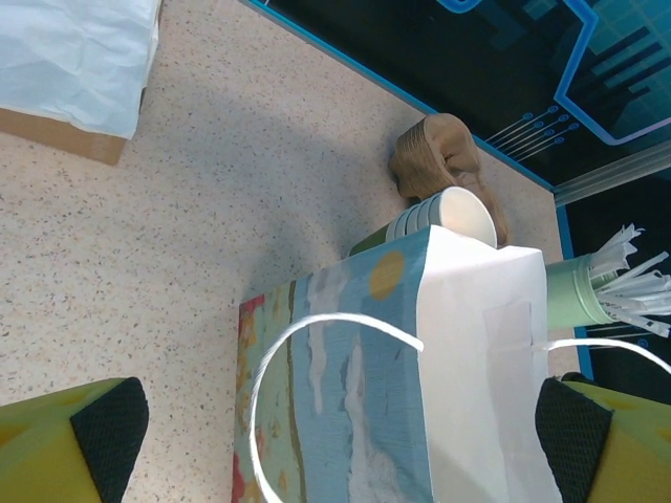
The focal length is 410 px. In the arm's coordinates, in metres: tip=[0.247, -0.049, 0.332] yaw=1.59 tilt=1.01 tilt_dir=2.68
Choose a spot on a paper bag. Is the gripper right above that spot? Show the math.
Paper bag: at (367, 419)
Spot straight below the gripper: (113, 405)
Gap right in the image ≈ 0.091 m
Gap up in the image ≈ -0.007 m
Image right, in the arm's axes = (cos(yaw), sin(yaw)) = (cos(1.59), sin(1.59)) = (-0.019, 1.000)
Image up, in the arm's axes = (-sin(yaw), cos(yaw)) = (-1.000, -0.019)
Move = gap right × image right + gap up × image up = 0.091 × (-0.019, 1.000) + (-0.007) × (-1.000, -0.019) = (0.005, 0.091) m
Target = tip + move = (0.247, -0.049) + (0.005, 0.091) = (0.252, 0.042) m
Length of the move = √(0.005² + 0.091²) = 0.091 m
Lined up (within 0.02 m)? 0.091 ≥ 0.02, so no
